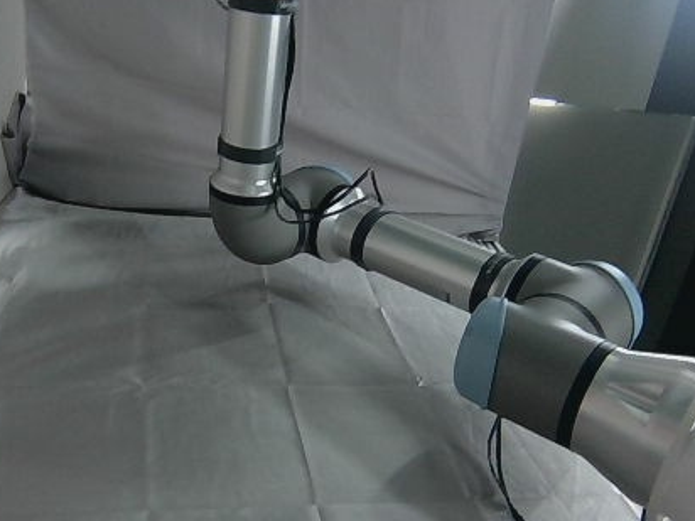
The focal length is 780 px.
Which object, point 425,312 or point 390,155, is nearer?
point 425,312

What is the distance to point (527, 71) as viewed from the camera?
1483mm

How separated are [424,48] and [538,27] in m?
0.21

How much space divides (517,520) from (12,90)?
1040mm

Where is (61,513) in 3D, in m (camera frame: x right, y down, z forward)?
(-0.284, 0.252, 0.746)

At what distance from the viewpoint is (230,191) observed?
996 mm

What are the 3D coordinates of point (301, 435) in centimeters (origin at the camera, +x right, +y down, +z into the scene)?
(-5.5, 20.8, 91.7)

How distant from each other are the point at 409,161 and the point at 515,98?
22.6cm

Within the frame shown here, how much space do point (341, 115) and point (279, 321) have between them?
486 millimetres

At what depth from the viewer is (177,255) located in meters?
1.27

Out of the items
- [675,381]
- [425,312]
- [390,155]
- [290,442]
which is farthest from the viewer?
[390,155]

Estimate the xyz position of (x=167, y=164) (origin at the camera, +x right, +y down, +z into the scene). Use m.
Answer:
(-0.337, -0.181, 1.438)

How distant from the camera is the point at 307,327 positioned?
1.14m

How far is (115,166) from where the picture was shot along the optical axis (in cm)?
142.4

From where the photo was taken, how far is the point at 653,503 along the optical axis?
2.250 feet

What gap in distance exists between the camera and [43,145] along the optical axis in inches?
54.84

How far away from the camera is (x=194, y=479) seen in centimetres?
82.1

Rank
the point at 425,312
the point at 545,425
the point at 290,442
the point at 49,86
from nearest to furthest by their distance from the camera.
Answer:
the point at 545,425 → the point at 290,442 → the point at 425,312 → the point at 49,86

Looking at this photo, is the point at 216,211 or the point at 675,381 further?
the point at 216,211

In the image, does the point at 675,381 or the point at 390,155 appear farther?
the point at 390,155

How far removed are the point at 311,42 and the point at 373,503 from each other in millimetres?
865

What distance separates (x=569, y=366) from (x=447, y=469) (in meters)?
0.21

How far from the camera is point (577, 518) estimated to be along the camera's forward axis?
866 millimetres
